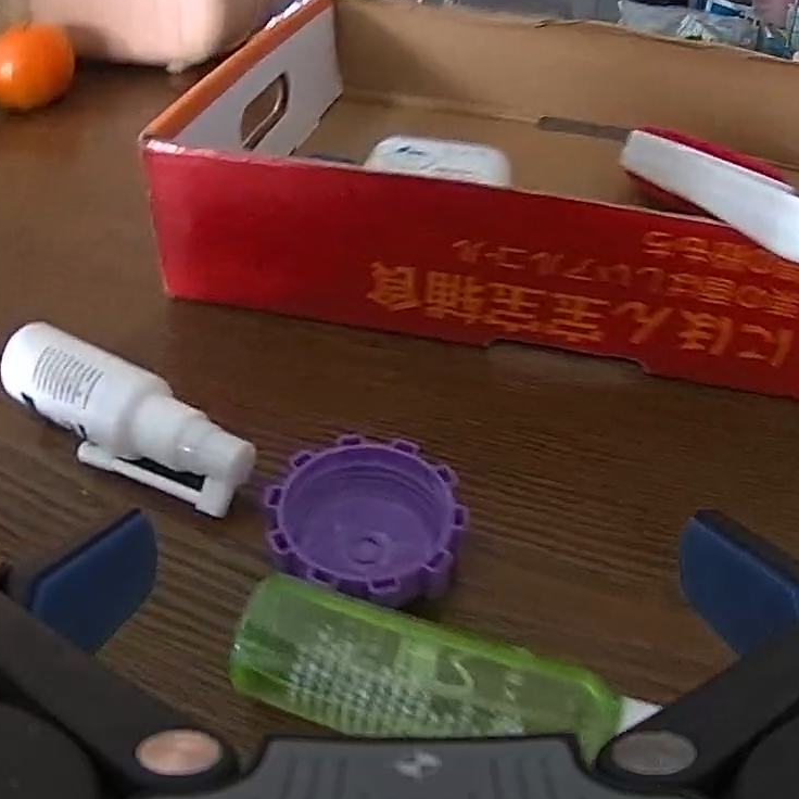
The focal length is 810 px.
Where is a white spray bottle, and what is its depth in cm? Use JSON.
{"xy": [126, 411], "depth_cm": 23.4}
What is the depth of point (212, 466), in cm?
22.9
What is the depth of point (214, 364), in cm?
29.0
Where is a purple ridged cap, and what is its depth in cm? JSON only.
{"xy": [363, 518], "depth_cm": 22.1}
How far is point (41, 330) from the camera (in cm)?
25.4
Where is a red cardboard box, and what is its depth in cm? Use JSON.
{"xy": [528, 281], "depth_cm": 27.8}
